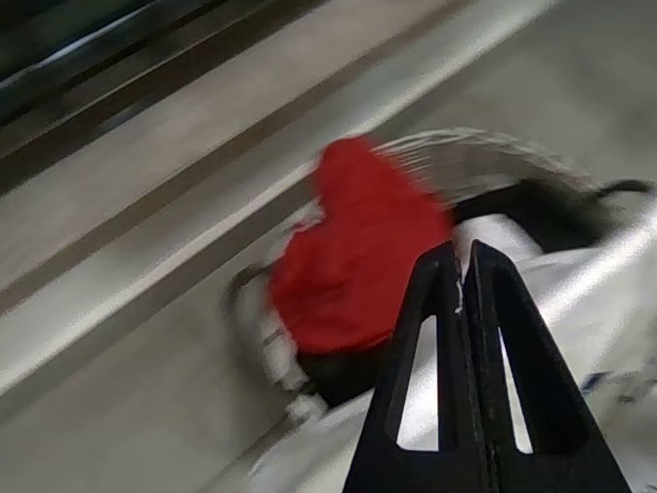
Give the range difference of the spot at (525, 104) relative to the spot at (217, 223). Use a full sentence.
The range offset of the spot at (525, 104) beyond the spot at (217, 223) is 23.4 cm.
Estimate the camera's range to the spot at (604, 133). Use a full sentence.
Relative to the camera, the spot at (604, 133) sits at a depth of 108.7 cm.
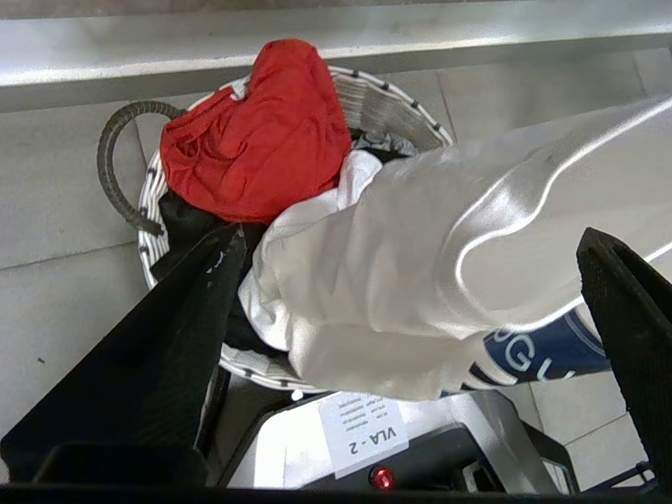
Estimate the camera's range to the spot at (476, 102). Use a full sentence.
Relative to the camera, the spot at (476, 102) sits at a depth of 99.0 cm.
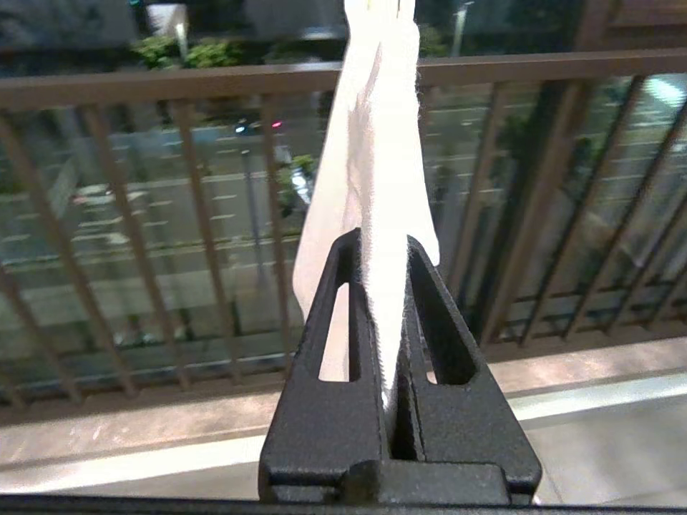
Estimate the camera's range to the spot at (601, 315). Use a full sentence.
Relative to the camera, the spot at (601, 315) sits at a depth of 126.9 cm.
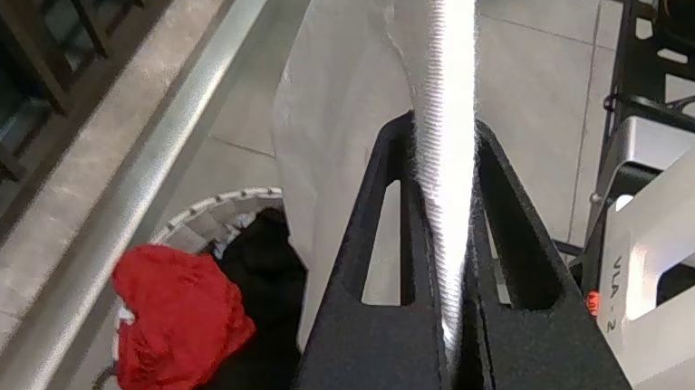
Estimate the camera's range to the spot at (669, 208). Use a full sentence.
Relative to the camera, the spot at (669, 208) sits at a depth of 40.1 cm.
